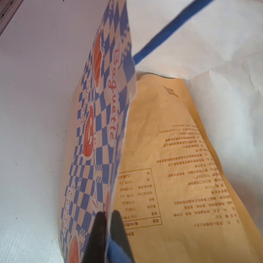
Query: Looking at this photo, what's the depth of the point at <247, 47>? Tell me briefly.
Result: 8.1 inches, roughly.
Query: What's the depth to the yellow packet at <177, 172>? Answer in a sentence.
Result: The depth is 7.6 inches.
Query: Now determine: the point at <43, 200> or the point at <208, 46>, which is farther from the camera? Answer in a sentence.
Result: The point at <43, 200> is the farther one.
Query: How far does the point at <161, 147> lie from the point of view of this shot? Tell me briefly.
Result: 7.9 inches, roughly.
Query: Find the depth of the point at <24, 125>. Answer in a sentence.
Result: It's roughly 11.4 inches from the lens.
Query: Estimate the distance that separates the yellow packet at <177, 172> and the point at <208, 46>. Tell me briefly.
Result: roughly 5.3 inches
